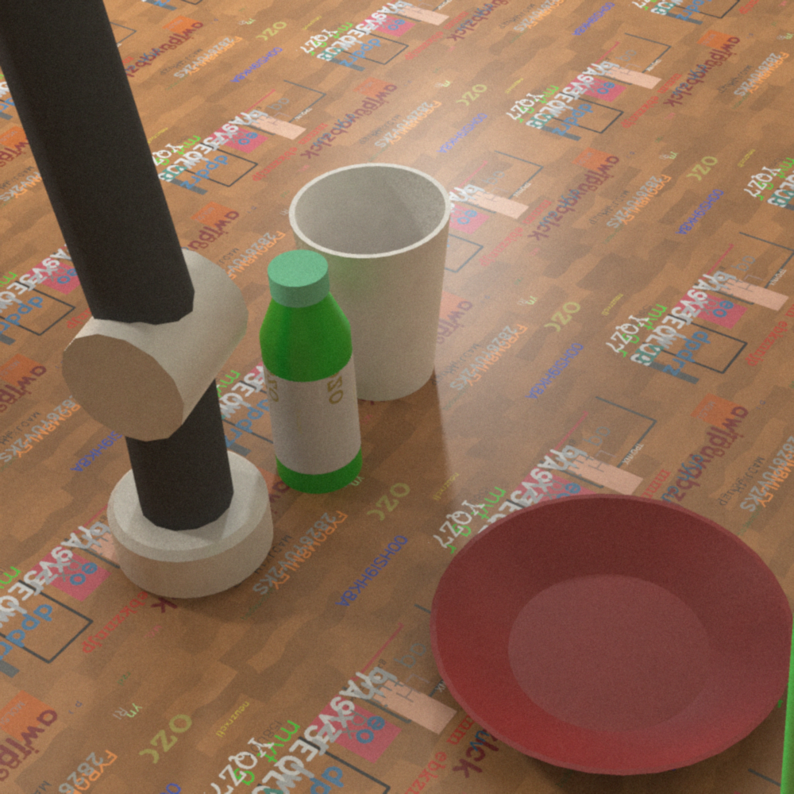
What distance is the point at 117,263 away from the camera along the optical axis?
0.713 m

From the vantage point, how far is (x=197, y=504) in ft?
2.663

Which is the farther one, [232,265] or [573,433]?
[232,265]

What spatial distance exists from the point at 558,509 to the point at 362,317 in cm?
15.1

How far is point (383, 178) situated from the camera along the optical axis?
92.0cm

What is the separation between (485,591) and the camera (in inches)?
31.91

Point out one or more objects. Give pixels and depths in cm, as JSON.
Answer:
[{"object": "bottle", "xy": [310, 377], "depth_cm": 82.9}]

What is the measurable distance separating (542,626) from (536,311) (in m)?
0.249

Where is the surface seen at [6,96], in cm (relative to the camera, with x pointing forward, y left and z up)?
(120.7, 28.7, 22.1)

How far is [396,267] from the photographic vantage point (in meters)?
0.862

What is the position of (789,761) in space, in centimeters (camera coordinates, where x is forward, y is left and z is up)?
(37.7, -9.0, -8.4)

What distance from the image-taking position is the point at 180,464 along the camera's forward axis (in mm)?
791

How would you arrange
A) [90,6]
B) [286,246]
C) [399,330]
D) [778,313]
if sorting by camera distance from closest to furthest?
[90,6] < [399,330] < [778,313] < [286,246]

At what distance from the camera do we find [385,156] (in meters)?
1.123

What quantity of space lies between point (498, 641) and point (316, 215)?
26.8 cm

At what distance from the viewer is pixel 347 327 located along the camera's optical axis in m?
0.835

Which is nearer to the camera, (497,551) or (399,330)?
(497,551)

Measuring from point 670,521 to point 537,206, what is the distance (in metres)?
0.310
